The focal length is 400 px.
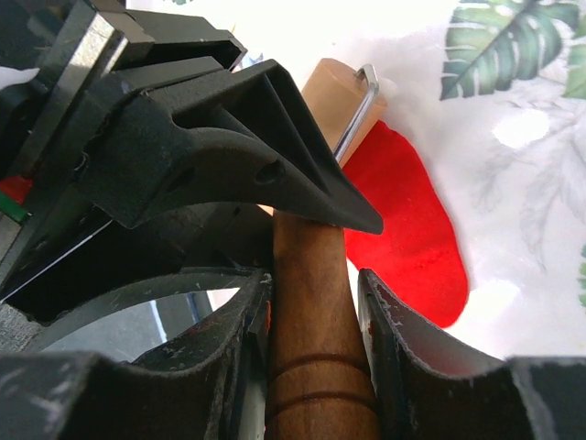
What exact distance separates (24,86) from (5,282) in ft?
0.136

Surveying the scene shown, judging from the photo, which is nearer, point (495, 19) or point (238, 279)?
point (238, 279)

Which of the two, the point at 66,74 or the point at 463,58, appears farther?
the point at 463,58

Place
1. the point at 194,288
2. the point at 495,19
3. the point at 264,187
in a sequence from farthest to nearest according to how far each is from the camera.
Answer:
the point at 495,19
the point at 194,288
the point at 264,187

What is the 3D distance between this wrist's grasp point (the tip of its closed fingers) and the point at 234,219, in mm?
41

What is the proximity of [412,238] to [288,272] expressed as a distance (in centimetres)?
10.9

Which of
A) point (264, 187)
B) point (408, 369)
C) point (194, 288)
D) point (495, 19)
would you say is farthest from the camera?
point (495, 19)

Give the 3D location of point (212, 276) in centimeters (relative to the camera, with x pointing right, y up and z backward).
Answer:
(-2.7, -1.9, -13.9)

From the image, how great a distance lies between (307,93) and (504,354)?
163 mm

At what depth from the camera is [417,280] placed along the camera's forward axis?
0.215m

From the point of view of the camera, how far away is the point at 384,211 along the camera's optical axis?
0.222 meters

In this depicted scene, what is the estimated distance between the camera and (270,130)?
5.31 inches

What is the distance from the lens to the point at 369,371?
10.5 cm

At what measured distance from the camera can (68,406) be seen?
0.034 metres

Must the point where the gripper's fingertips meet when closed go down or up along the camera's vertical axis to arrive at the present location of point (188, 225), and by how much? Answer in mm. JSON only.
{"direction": "up", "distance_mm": 19}

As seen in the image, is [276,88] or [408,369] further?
[276,88]

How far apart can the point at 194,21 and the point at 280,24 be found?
14.0 cm

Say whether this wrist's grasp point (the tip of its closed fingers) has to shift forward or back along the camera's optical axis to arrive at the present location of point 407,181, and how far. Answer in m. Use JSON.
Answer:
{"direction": "forward", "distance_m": 0.063}

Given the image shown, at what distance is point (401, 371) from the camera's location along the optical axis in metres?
0.070

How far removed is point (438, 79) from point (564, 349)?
0.146 metres

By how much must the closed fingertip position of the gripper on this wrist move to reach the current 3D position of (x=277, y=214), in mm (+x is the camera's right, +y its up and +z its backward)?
(-16, 23, -7)

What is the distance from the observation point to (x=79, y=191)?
0.245ft

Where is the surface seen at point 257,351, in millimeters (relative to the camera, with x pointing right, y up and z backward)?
(-8, -31, -95)

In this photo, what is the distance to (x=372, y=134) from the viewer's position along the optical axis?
21.9 centimetres

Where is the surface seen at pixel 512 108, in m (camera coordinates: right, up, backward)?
(0.102, 0.052, -0.175)

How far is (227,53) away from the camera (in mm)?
137

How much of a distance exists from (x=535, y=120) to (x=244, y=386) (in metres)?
0.169
